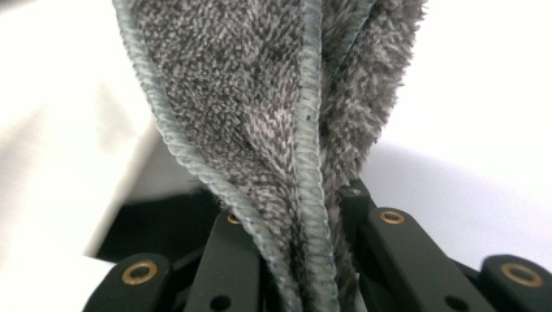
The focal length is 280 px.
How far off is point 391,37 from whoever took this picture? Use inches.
That's 3.4 in.
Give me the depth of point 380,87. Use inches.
I'd say 3.6 in.
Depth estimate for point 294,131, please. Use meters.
0.077 m.
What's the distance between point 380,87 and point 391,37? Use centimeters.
Around 1.5 cm, point to point.
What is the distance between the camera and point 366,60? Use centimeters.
I'd estimate 8.6 cm.
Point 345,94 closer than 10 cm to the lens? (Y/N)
Y
